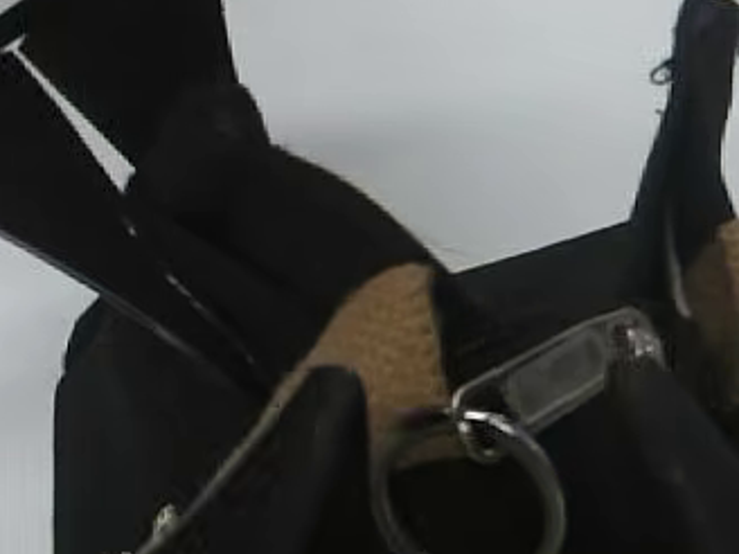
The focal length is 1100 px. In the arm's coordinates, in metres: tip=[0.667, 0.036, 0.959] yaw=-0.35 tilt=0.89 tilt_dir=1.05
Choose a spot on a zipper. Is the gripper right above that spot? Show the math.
Zipper: pixel (553, 377)
Going straight down, the gripper lands at: (455, 493)
Offset right in the picture ≈ 0.012 m
Offset up in the picture ≈ 0.014 m
Picture right, in the arm's axes = (cos(yaw), sin(yaw)) = (cos(-0.35), sin(-0.35)) = (0.939, -0.343)
Picture up, in the arm's axes = (-sin(yaw), cos(yaw)) = (0.343, 0.939)
Move = offset right * picture right + offset up * picture up = 0.012 * (0.939, -0.343) + 0.014 * (0.343, 0.939) = (0.016, 0.009) m
Goal = tip + move = (0.667, 0.036) + (0.016, 0.009) = (0.683, 0.045) m
Length of the move = sqrt(0.016^2 + 0.009^2) = 0.018 m
Lined up (within 0.02 m)? 0.018 < 0.02, so yes
